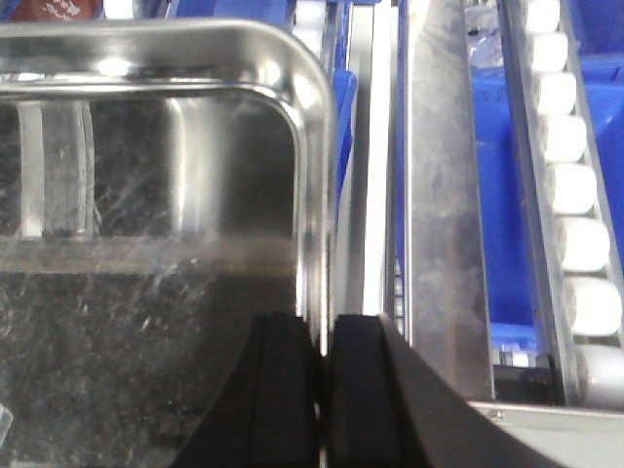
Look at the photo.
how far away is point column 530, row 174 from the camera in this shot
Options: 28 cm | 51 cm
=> 28 cm
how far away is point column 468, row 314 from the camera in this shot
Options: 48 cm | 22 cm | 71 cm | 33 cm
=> 22 cm
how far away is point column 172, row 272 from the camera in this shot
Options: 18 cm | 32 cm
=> 18 cm
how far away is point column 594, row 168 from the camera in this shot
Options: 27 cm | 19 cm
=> 27 cm
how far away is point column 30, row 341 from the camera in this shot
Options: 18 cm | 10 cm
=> 18 cm
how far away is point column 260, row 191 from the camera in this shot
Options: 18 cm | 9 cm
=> 18 cm
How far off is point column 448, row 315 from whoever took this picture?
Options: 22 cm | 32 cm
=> 22 cm
